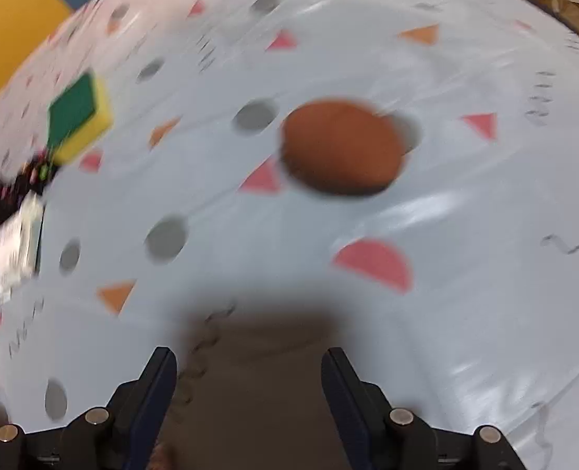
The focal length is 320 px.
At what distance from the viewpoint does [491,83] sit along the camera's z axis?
0.564 ft

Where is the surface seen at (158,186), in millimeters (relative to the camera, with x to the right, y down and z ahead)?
(-90, -35, 208)

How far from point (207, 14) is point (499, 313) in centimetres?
35.4

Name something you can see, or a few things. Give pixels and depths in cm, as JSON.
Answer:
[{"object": "white packet", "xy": [15, 247], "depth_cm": 20.7}, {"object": "brown oval sponge", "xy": [340, 155], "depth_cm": 14.1}, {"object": "patterned tablecloth", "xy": [489, 269], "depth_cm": 13.0}]

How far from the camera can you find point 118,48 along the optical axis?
314mm

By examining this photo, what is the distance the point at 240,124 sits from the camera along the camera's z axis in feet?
0.69

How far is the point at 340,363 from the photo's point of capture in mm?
98

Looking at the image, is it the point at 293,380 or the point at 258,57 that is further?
the point at 258,57

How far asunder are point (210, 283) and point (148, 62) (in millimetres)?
274

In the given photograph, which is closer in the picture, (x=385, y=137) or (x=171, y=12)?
(x=385, y=137)

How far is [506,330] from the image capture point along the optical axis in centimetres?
11.5

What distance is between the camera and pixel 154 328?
0.16 metres

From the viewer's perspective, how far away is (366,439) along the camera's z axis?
0.07 m

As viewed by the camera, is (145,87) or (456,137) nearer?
(456,137)

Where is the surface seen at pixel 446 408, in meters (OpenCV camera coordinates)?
(0.069, 0.070, 0.109)

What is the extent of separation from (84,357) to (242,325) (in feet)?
0.39

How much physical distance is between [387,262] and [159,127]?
0.664 feet

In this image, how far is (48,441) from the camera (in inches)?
2.00
